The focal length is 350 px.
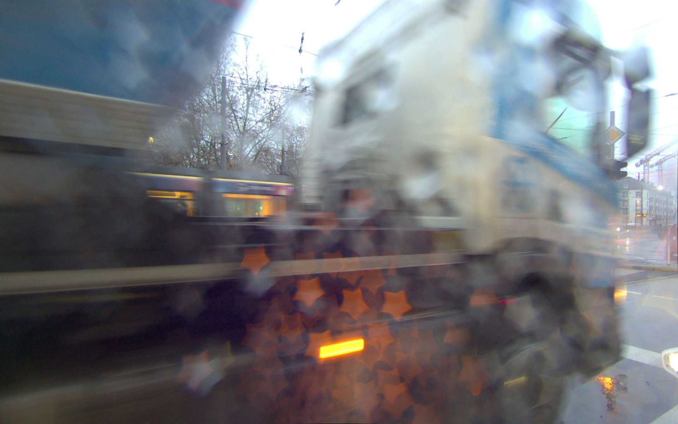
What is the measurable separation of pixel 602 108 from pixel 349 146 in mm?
1815

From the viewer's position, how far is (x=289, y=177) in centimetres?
294

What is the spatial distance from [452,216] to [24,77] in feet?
5.56

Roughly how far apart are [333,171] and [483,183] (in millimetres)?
1018

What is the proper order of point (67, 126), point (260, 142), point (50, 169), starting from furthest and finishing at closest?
point (260, 142) > point (50, 169) > point (67, 126)

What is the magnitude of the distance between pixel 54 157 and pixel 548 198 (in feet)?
8.49

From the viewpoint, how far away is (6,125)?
3.96 ft

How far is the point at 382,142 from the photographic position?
2112 mm

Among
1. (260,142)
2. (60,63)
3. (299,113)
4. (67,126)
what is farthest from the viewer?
(260,142)

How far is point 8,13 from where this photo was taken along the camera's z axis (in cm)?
109

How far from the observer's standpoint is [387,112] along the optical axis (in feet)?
6.66

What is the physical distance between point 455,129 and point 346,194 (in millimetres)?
947

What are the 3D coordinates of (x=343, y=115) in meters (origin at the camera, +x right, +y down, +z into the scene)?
(0.01, -0.67, 2.44)

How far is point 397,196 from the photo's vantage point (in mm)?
1901

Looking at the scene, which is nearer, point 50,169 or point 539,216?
point 50,169

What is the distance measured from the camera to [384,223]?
2058 millimetres

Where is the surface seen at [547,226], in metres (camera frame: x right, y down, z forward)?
(1.28, 0.07, 2.16)

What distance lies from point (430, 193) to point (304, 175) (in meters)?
1.48

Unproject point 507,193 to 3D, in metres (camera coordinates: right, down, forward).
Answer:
(0.94, -0.11, 1.96)

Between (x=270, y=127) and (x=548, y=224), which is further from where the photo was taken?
(x=270, y=127)

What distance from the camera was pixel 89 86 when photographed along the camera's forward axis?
1462 millimetres

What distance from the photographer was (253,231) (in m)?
1.73

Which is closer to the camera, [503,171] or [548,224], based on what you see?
[503,171]
